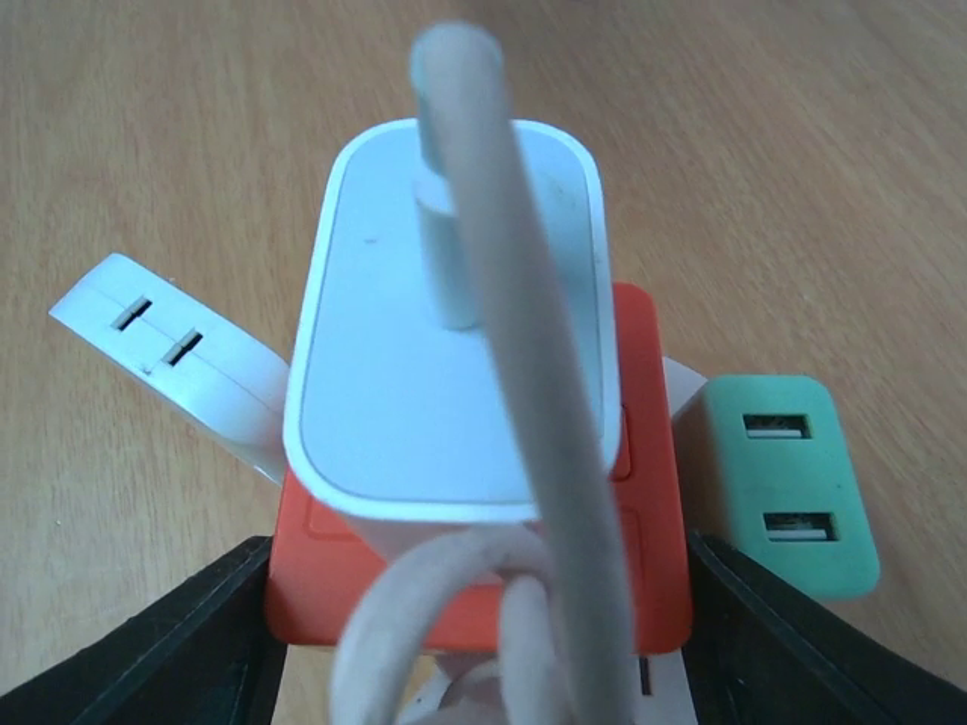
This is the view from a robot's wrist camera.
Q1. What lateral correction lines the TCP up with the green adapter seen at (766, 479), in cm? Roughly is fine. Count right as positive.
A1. +5

